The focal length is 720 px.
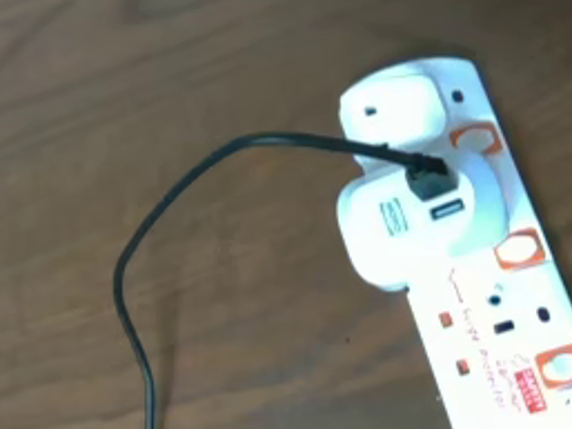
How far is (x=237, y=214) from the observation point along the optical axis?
397 millimetres

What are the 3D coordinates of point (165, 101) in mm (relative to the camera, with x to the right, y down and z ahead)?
(-71, -66, 428)

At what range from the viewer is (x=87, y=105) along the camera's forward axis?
0.445 metres

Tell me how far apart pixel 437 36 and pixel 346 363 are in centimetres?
17.4

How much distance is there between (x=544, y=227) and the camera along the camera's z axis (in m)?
0.348

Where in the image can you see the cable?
(152, 427)

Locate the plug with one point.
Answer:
[410,216]

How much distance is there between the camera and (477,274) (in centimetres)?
32.6

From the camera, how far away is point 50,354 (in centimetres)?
41.2

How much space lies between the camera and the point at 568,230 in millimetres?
345

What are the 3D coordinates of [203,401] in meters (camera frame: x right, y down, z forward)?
(-0.044, 0.100, 0.377)

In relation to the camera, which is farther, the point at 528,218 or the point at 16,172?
the point at 16,172

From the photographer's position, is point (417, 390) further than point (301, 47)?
No

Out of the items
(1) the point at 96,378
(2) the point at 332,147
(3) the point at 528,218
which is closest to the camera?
(3) the point at 528,218

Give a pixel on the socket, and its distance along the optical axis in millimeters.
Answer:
(526, 363), 312 millimeters

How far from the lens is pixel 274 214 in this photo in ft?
1.279

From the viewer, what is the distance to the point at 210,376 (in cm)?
37.9

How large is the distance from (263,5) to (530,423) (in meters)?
0.265

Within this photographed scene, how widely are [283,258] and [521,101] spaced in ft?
0.463

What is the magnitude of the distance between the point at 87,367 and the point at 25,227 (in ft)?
0.326
